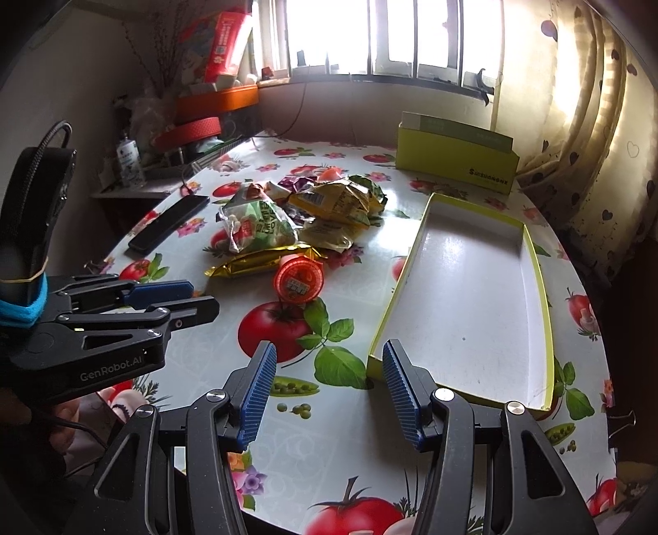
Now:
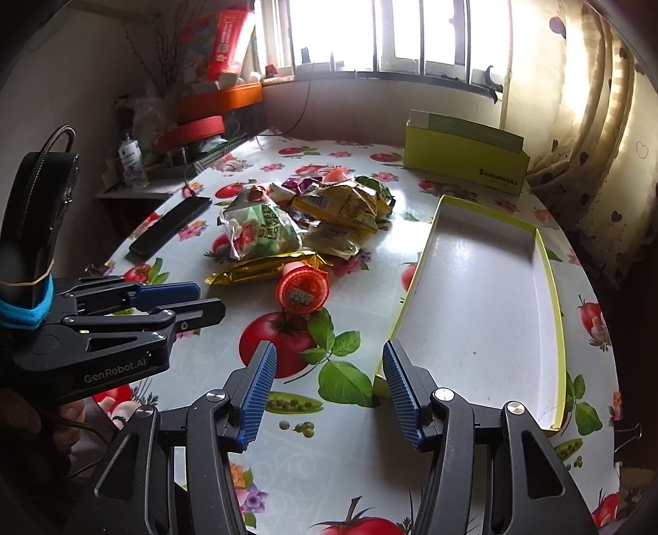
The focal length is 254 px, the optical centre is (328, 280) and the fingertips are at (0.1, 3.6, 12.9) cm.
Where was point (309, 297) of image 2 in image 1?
[305, 286]
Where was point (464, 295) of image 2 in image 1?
[453, 286]
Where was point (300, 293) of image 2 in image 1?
[296, 283]
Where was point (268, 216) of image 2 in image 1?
[266, 212]
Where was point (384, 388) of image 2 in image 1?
[378, 372]
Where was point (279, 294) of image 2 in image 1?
[276, 284]
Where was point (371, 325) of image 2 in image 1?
[364, 313]
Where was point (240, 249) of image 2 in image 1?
[239, 243]
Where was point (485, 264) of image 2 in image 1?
[474, 257]
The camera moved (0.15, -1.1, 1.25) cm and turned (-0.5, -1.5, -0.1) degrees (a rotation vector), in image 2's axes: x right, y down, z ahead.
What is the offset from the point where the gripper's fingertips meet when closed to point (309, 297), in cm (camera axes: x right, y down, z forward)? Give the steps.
Same point in image 1: (305, 286)
Lens distortion: small
Corrected for the turn = (305, 286) rotated by (0.5, 1.5, 0.1) degrees = (312, 284)
Shift in y = 284 - 297 = -13 px
Pixels from centre = 284 - 280 = 4 px
Depth = (focal length * move down - pixels from centre * move ahead) / shift = (254 * (-1.1) - 4 * 1.25) / (-13) = (-279.4 - 5) / (-13) = -284.4 / (-13) = 21.9 cm
Right of the camera = (x - centre x) * depth / focal length = (309 - 328) * 21.9 / 254 = -1.6 cm
Down from the camera = (y - centre y) * depth / focal length = (297 - 280) * 21.9 / 254 = 1.5 cm
From the fingertips = (right, down, depth) - fingertips = (-1.6, 1.5, 21.9) - (0.1, 3.6, 12.9) = (-1.7, -2.1, 9.0) cm
Would the fingertips close on that exact spot? no
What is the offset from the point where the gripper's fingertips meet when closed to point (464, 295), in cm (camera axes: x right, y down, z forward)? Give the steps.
Same point in image 1: (453, 286)
Lens distortion: too large to triangulate
Depth by eye ≈ 22.9 cm
Right of the camera ≈ 13.7 cm
Down from the camera ≈ 1.5 cm
From the fingertips = (right, down, depth) - fingertips = (13.7, 1.5, 22.9) - (0.1, 3.6, 12.9) = (13.6, -2.1, 10.0) cm
Would the fingertips close on that exact spot? no
